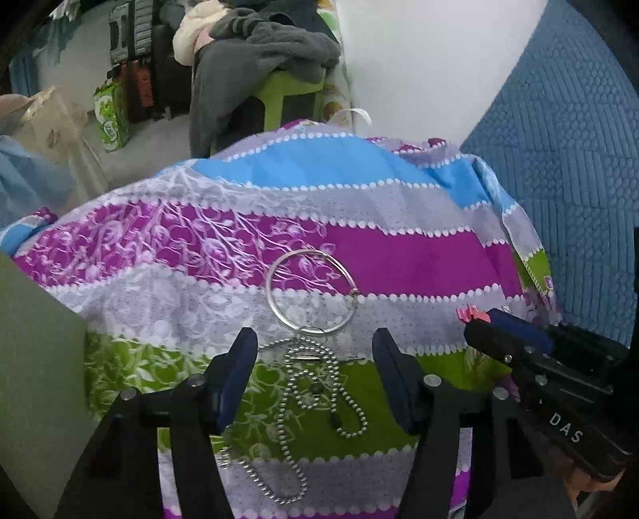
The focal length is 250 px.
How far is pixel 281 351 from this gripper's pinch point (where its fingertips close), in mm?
31

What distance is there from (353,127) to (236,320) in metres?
0.721

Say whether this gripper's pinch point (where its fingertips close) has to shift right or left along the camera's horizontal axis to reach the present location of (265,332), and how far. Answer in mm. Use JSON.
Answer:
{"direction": "left", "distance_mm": 31}

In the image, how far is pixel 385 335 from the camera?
10.1 cm

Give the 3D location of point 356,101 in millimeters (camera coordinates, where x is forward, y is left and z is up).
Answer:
(613, -127, 504)

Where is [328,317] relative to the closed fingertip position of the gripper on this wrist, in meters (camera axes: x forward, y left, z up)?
(0.036, -0.010, 0.001)

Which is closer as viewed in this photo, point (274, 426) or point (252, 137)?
point (274, 426)

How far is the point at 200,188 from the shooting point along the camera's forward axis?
17.3cm

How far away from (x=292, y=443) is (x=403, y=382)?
0.087m

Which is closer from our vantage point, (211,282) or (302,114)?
(211,282)

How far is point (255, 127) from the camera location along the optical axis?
60.5 centimetres

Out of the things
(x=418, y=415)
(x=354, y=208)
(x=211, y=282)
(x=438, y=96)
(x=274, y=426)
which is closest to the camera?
(x=418, y=415)

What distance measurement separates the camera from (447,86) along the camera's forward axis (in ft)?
1.030

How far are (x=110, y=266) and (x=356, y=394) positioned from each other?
0.658 ft

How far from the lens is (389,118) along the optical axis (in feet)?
1.674

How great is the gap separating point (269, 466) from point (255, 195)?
0.610 ft

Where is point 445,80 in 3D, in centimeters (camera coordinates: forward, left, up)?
(31.0, -24.6, 35.3)

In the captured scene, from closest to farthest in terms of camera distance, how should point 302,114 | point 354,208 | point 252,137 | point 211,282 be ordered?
point 211,282 → point 354,208 → point 252,137 → point 302,114

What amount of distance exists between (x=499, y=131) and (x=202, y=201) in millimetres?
355

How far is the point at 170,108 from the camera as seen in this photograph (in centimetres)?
102.2

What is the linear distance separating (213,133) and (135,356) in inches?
25.98

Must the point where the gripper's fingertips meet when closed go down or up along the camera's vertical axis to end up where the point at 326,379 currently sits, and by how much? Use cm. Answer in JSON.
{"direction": "down", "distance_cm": 3.5}

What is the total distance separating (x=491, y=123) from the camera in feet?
0.718

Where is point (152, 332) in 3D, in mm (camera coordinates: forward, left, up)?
(119, 95, -38)

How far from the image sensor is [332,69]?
1.803ft

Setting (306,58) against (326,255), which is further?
(306,58)

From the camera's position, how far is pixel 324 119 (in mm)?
630
